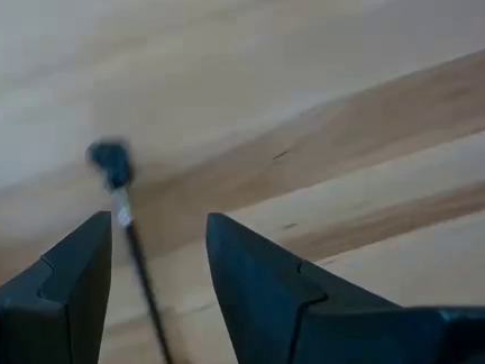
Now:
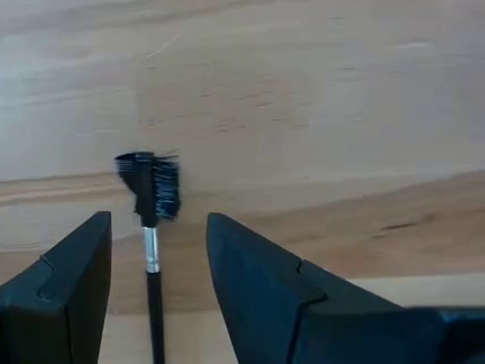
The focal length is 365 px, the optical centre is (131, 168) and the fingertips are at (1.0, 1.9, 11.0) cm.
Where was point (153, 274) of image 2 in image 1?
[129, 228]
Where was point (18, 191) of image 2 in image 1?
[23, 189]
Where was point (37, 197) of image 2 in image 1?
[36, 192]
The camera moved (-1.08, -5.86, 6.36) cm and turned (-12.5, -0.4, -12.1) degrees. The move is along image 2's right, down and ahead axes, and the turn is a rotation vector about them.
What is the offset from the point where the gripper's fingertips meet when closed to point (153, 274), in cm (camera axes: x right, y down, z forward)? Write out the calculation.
In image 1: (129, 228)
Lens distortion: small
Without the rotation = (129, 228) rotated by (12.5, 0.4, 12.1) degrees = (128, 147)
Parallax in y = 147 - 274 = -127 px
Pixels from centre = 147 - 168 = -21 px
Depth = (focal length * move down - pixels from centre * move ahead) / parallax = (365 * (-5.86) - (-21) * 6.36) / (-127) = (-2138.9 - (-133.56)) / (-127) = -2005.34 / (-127) = 15.8 cm
Right of the camera = (x - centre x) * depth / focal length = (153 - 131) * 15.8 / 365 = 1.0 cm
Down from the camera = (y - centre y) * depth / focal length = (274 - 168) * 15.8 / 365 = 4.6 cm
From the fingertips = (right, down, depth) - fingertips = (1.0, 4.6, 15.8) - (1.0, 1.9, 11.0) = (0.0, 2.7, 4.8) cm
Would closing now pinch that exact spot? no
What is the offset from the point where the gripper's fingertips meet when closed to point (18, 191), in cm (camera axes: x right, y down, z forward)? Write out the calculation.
In image 1: (23, 189)
Lens distortion: small
Without the rotation = (23, 189) rotated by (12.5, 0.4, 12.1) degrees = (30, 86)
Parallax in y = 86 - 191 = -105 px
Pixels from centre = 86 - 168 = -82 px
Depth = (focal length * move down - pixels from centre * move ahead) / parallax = (365 * (-5.86) - (-82) * 6.36) / (-105) = (-2138.9 - (-521.52)) / (-105) = -1617.38 / (-105) = 15.4 cm
Right of the camera = (x - centre x) * depth / focal length = (18 - 131) * 15.4 / 365 = -4.8 cm
Down from the camera = (y - centre y) * depth / focal length = (191 - 168) * 15.4 / 365 = 1.0 cm
From the fingertips = (right, down, depth) - fingertips = (-4.8, 1.0, 15.4) - (1.0, 1.9, 11.0) = (-5.8, -0.9, 4.4) cm
Would closing now pinch that exact spot? no
